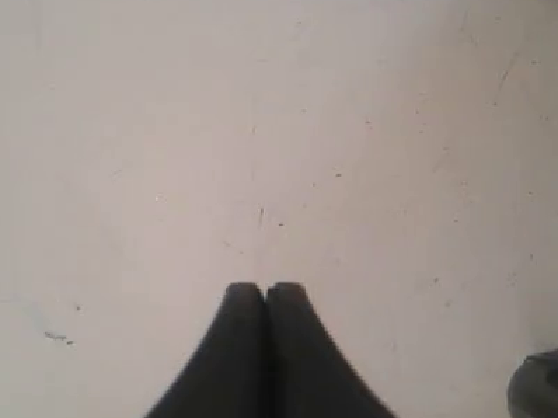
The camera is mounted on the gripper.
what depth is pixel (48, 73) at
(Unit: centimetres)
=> about 31.0 cm
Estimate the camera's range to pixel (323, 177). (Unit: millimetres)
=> about 288 mm
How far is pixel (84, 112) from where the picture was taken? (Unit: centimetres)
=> about 30.7 cm
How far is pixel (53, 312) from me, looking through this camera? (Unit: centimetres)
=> about 31.4 cm
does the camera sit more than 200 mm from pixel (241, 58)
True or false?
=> true
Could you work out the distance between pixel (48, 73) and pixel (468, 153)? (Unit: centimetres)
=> about 18.8 cm
